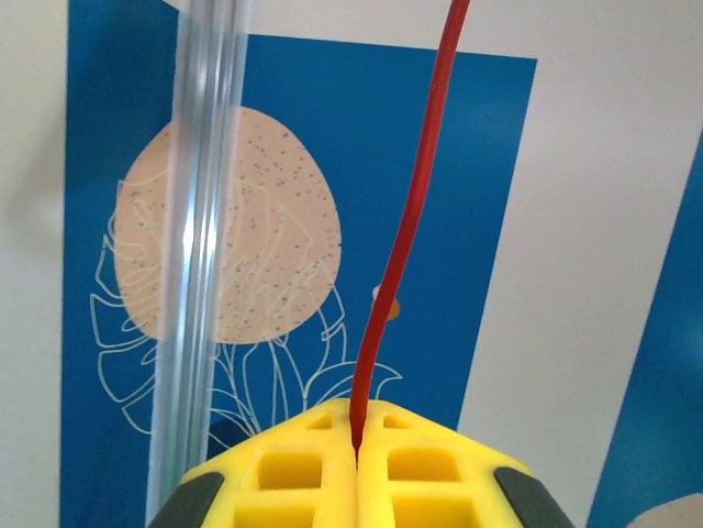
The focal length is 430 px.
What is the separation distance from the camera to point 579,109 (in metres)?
0.33

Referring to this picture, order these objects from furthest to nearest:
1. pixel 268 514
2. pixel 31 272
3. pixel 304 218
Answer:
1. pixel 304 218
2. pixel 31 272
3. pixel 268 514

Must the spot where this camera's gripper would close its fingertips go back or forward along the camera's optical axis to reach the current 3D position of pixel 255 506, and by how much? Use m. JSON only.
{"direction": "back", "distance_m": 0.033}

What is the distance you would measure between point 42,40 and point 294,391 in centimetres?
33.7

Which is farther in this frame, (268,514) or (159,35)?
(159,35)

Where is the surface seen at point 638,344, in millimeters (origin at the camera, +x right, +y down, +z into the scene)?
(230, 65, 343)

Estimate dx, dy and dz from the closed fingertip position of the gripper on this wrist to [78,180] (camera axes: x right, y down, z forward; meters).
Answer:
(-0.191, -0.092, 0.203)

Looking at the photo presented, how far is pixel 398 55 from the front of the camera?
358 mm

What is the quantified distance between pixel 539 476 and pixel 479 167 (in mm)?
275

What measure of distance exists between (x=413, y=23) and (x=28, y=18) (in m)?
0.26

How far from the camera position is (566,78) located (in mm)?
329

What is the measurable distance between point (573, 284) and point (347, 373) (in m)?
0.21

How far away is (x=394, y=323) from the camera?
0.39 meters

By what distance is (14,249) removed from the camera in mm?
263

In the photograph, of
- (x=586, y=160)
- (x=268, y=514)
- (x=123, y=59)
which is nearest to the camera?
(x=268, y=514)

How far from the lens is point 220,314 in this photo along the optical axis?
17.20 inches

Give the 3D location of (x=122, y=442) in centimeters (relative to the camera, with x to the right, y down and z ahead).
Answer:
(-21.0, 16.4, 39.1)

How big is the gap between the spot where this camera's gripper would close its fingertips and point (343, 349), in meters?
0.32

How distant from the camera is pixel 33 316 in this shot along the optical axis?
0.930 ft

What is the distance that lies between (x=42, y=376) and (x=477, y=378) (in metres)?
0.34

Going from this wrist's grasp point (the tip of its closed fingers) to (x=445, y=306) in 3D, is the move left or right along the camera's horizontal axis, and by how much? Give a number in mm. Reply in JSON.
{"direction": "right", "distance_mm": 80}

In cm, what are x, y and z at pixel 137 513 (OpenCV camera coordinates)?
(-21.8, 25.3, 43.4)

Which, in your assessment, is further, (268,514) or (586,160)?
(586,160)

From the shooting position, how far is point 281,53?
382 millimetres

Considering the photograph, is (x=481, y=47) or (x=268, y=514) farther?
(x=481, y=47)

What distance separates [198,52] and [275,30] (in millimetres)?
70

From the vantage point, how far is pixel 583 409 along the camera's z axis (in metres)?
0.36
